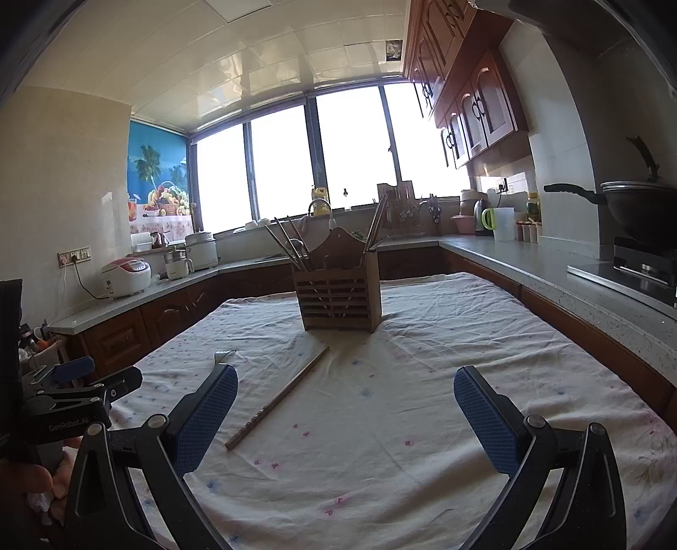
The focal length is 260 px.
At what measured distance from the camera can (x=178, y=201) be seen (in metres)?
2.032

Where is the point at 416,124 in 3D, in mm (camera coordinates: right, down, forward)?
(630, -1443, 1866)

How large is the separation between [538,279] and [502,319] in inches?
5.18

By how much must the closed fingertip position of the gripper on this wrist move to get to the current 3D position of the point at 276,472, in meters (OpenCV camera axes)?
(-0.058, 0.116, 0.045)

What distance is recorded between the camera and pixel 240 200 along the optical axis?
2249 mm

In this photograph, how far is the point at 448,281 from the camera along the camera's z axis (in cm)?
66.8

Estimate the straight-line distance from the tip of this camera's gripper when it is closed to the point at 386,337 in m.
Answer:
0.299

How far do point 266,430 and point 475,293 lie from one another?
20.26 inches

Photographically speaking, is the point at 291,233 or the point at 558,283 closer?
the point at 558,283

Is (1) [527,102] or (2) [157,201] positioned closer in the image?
(1) [527,102]

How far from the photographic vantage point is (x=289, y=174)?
7.043 feet

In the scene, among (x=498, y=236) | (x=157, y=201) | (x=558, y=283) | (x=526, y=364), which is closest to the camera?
(x=526, y=364)

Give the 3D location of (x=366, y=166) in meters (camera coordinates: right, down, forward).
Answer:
(0.189, -1.054, 2.027)

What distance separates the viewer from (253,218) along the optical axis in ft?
7.383

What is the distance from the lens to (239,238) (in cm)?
214.9

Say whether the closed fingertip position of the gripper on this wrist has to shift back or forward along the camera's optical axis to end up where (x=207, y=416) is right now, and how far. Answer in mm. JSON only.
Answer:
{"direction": "back", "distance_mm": 53}

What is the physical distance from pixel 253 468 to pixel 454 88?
167.8 centimetres

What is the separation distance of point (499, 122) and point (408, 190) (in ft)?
3.125

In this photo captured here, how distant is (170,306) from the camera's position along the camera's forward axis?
3.847 ft

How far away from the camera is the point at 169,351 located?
0.448 m

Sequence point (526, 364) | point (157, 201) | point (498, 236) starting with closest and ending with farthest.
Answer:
point (526, 364) → point (498, 236) → point (157, 201)

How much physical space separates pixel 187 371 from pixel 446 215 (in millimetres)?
1822

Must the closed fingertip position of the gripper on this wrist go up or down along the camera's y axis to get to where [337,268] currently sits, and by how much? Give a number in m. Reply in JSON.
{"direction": "up", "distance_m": 0.077}

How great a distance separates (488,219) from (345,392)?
113.6 centimetres

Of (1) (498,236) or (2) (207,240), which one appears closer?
(1) (498,236)

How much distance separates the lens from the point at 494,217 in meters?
1.035

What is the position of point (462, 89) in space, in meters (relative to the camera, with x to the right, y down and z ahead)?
(0.656, -1.115, 1.010)
